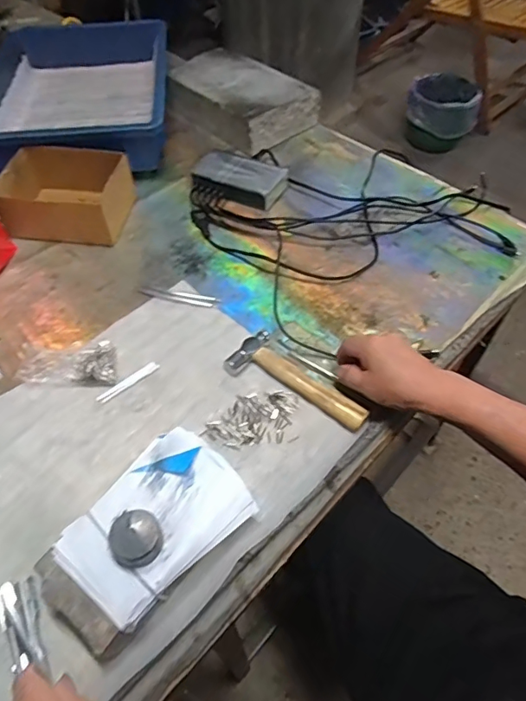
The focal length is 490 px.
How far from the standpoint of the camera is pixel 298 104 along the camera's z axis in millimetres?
772

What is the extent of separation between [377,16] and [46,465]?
6.929 feet

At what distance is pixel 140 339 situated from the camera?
1.848 feet

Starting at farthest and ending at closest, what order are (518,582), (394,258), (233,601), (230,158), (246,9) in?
(246,9)
(518,582)
(230,158)
(394,258)
(233,601)

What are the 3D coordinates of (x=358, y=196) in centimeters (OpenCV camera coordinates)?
(13.6, -21.8, 70.2)

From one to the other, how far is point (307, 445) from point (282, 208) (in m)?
0.377

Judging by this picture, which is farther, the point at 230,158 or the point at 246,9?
the point at 246,9

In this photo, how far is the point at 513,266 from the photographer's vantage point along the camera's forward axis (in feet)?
2.025

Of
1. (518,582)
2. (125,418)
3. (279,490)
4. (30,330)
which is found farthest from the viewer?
(518,582)

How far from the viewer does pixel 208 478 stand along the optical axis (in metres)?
0.421

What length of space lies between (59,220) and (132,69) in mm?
426

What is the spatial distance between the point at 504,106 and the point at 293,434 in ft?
6.573

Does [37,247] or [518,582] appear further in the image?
[518,582]

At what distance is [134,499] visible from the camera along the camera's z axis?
1.353 ft

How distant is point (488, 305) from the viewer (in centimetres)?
57.9

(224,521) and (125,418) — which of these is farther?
(125,418)

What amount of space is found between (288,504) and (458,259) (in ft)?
1.274

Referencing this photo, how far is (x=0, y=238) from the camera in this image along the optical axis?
24.50 inches

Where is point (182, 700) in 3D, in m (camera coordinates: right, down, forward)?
(-0.128, 0.556, 0.785)

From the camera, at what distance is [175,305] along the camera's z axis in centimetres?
59.5

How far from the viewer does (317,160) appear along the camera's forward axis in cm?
77.8

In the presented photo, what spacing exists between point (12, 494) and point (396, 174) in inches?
25.89

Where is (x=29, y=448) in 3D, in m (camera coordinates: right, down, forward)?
(-0.228, 0.096, 0.484)
